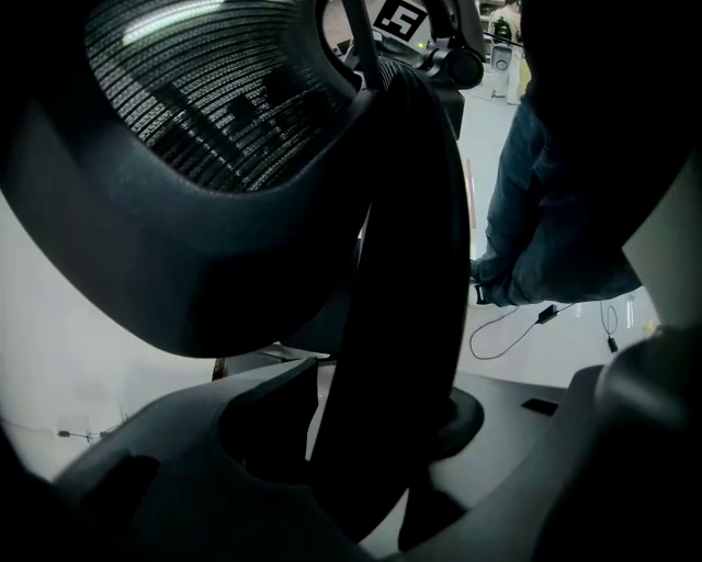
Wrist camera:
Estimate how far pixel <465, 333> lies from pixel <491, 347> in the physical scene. 17.7 cm
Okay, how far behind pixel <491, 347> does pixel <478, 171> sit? 42.0 cm
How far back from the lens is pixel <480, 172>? 113.6 cm
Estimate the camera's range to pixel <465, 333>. 82.5 cm
